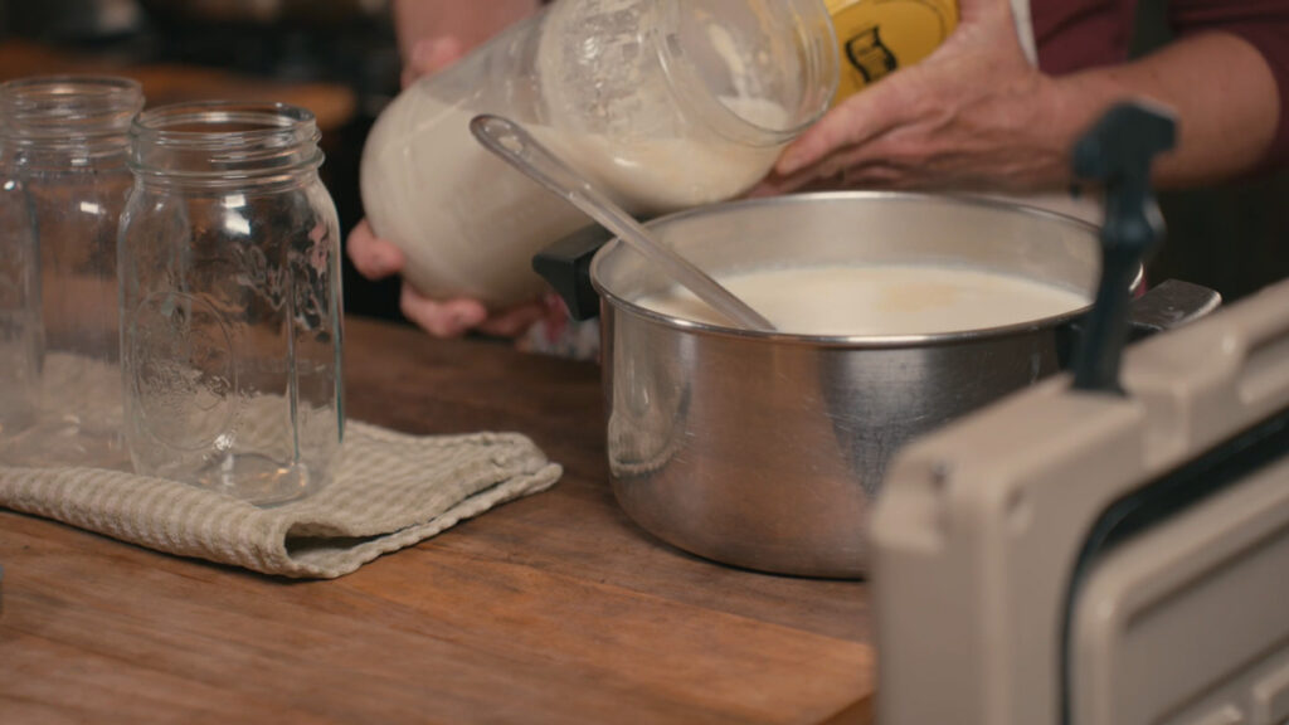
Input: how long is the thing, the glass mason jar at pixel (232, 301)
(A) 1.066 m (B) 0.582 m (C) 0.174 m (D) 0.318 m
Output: C
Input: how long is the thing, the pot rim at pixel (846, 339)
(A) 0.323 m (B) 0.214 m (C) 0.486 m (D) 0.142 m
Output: B
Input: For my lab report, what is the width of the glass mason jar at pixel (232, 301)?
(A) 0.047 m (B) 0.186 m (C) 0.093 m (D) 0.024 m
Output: C
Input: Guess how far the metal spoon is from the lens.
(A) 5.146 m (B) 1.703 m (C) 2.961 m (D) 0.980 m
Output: D
